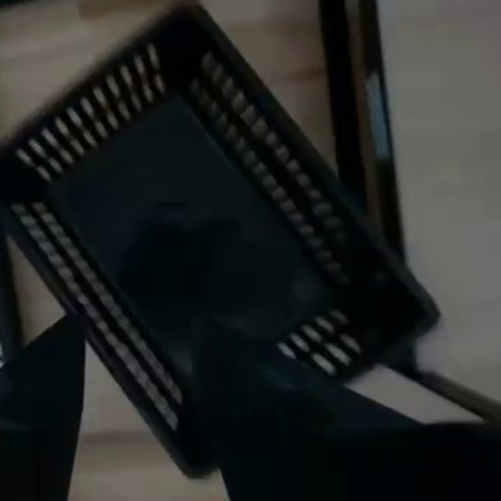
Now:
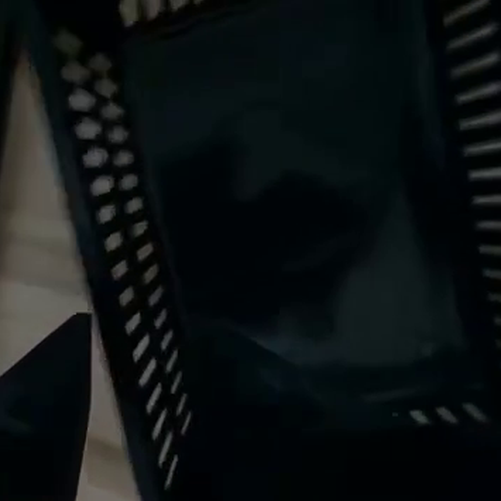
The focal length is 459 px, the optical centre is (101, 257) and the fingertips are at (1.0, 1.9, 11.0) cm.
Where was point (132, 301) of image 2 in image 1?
[117, 340]
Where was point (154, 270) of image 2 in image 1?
[126, 320]
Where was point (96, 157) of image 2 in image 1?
[58, 258]
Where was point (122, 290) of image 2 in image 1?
[106, 335]
